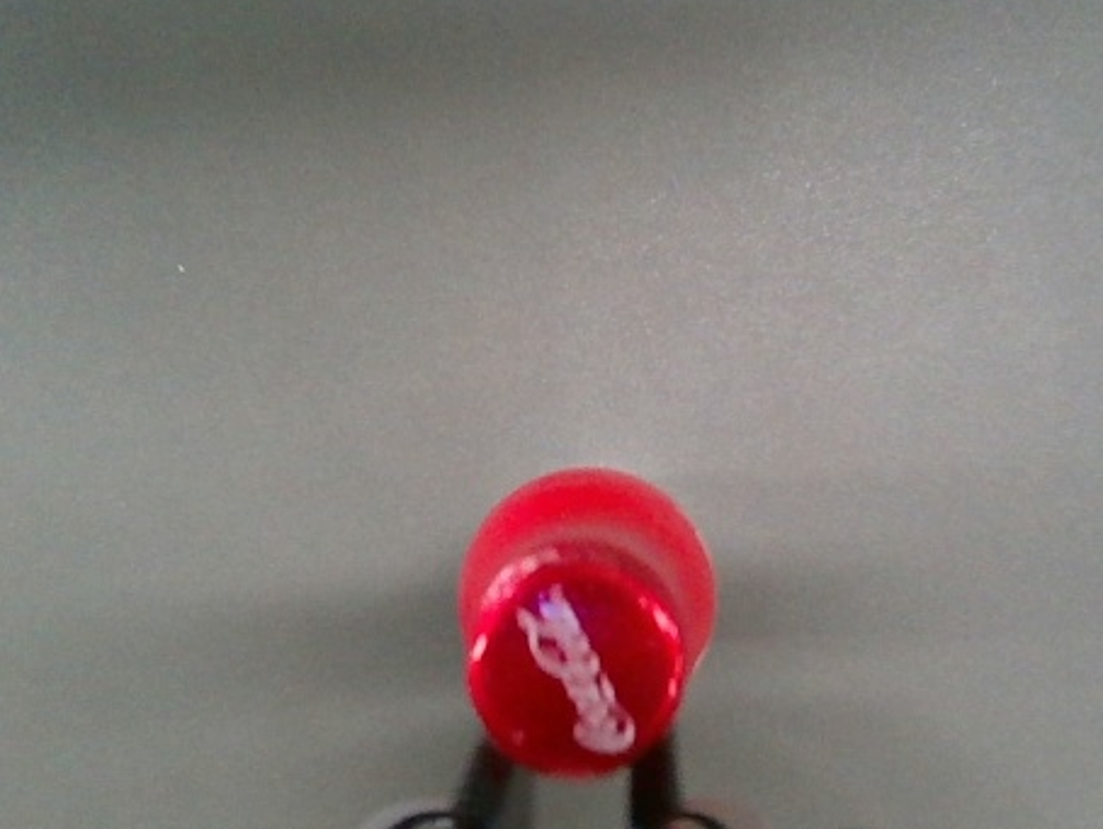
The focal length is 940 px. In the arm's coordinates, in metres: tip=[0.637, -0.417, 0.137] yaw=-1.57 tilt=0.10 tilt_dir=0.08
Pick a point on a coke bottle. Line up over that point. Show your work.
Coke bottle: pixel (579, 623)
Where the gripper would land: (569, 760)
Gap right in the image: about 0.002 m
Gap up in the image: about 0.025 m
Image right, in the arm's axes = (cos(yaw), sin(yaw)) = (cos(-1.57), sin(-1.57)) = (0.001, -1.000)
Image up, in the arm's axes = (-sin(yaw), cos(yaw)) = (1.000, 0.001)
Move = gap right * image right + gap up * image up = 0.002 * (0.001, -1.000) + 0.025 * (1.000, 0.001) = (0.025, -0.002) m
Target = tip + move = (0.637, -0.417) + (0.025, -0.002) = (0.662, -0.419) m
Length of the move = sqrt(0.025^2 + (-0.002)^2) = 0.025 m
Lined up to begin with (within 0.02 m)? 0.025 >= 0.02, so no
